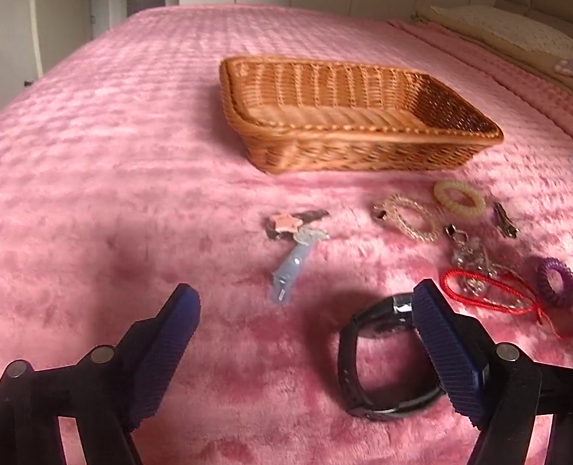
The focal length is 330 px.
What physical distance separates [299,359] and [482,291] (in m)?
0.144

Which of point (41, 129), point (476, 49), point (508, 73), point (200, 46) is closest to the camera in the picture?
point (41, 129)

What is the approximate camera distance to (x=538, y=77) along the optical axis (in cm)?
74.2

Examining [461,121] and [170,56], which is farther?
[170,56]

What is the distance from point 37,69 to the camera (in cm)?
151.0

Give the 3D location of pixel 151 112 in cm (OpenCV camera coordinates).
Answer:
(-16.2, -13.7, 35.0)

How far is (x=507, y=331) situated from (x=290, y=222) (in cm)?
17.5

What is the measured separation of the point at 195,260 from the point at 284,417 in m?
0.112

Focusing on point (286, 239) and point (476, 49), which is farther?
point (476, 49)

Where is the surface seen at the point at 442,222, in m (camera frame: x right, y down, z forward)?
(0.134, -0.007, 0.263)

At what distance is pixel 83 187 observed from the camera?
24.6 cm

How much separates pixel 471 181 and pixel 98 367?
1.209 ft

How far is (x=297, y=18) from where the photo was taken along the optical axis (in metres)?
0.970

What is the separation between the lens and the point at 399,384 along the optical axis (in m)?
0.159

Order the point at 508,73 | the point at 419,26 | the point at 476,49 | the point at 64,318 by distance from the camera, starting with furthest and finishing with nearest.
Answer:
1. the point at 419,26
2. the point at 476,49
3. the point at 508,73
4. the point at 64,318

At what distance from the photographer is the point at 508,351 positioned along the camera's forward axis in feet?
0.228

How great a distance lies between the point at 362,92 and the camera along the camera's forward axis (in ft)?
1.306

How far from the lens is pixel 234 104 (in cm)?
25.3

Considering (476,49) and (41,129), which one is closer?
(41,129)

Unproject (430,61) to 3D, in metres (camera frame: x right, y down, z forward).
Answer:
(0.385, -0.457, 0.746)

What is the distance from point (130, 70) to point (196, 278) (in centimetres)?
44.4

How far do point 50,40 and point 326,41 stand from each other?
2086 millimetres

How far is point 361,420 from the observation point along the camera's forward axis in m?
0.144
